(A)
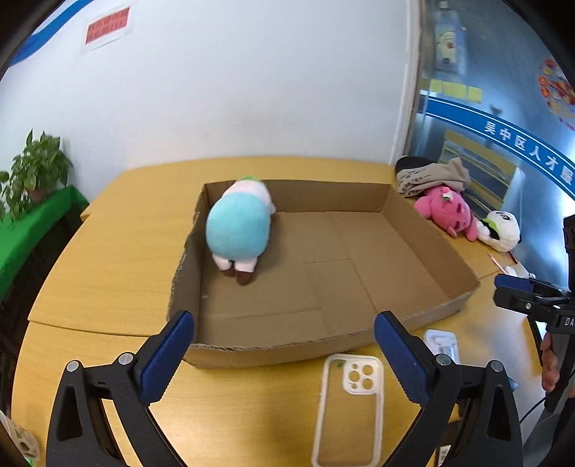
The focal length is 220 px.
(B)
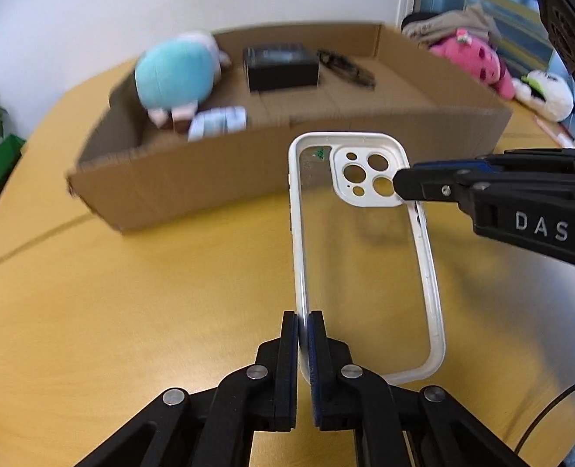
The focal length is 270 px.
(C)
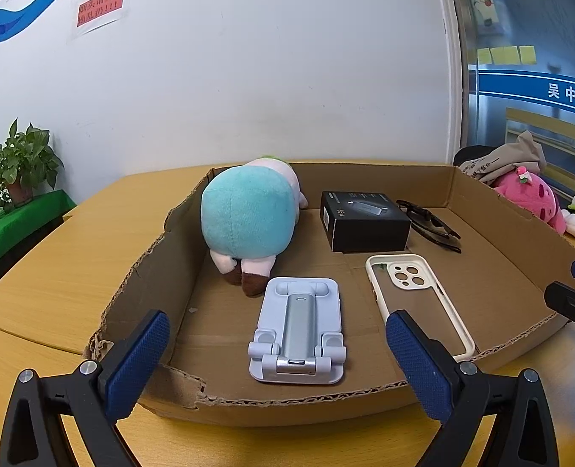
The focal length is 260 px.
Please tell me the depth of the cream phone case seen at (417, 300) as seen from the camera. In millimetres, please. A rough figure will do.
about 230 mm
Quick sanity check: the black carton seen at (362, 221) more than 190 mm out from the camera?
yes
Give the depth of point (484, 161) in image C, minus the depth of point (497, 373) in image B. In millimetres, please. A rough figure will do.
388 mm
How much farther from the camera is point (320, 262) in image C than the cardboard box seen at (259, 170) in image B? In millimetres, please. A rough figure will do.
80 mm
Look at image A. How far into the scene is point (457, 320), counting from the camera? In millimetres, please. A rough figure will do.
about 286 mm
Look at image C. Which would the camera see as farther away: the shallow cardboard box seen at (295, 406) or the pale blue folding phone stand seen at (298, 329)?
the pale blue folding phone stand
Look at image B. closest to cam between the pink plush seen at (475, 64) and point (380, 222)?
point (380, 222)
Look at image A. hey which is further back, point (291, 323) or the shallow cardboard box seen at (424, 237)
the shallow cardboard box seen at (424, 237)
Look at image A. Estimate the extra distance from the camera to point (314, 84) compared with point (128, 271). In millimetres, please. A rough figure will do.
about 399 mm
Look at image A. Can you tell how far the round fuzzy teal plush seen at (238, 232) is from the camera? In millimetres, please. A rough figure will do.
about 290 mm
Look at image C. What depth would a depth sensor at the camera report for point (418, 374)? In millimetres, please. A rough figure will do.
about 74 mm
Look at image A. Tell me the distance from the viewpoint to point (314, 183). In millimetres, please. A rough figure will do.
about 460 mm
